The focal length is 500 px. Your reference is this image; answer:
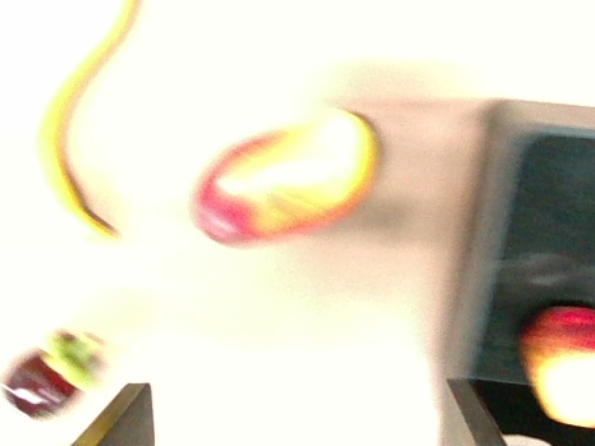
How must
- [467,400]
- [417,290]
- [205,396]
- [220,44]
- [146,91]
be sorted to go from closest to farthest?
[467,400] < [220,44] < [146,91] < [417,290] < [205,396]

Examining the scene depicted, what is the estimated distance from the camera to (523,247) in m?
0.334

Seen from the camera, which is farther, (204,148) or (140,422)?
(204,148)

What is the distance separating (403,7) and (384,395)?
303 millimetres

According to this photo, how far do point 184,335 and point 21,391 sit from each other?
0.421ft

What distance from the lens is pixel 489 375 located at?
15.22 inches

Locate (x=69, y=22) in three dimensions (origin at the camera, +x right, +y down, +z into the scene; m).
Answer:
(-0.144, -0.127, 0.318)

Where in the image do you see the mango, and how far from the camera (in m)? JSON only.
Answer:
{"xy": [287, 175], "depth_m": 0.286}

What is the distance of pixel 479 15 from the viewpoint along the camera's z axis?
0.907 feet

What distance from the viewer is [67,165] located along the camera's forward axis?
1.201 ft

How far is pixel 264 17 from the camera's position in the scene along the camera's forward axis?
0.977 ft

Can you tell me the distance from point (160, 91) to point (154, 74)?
11mm

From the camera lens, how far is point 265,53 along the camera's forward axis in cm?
30.7

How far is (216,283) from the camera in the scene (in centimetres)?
39.2

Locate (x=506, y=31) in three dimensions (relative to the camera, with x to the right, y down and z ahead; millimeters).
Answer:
(122, -112, 277)

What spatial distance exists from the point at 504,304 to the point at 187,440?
1.042ft

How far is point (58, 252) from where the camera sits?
40.3 centimetres

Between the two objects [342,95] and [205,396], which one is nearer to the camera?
[342,95]
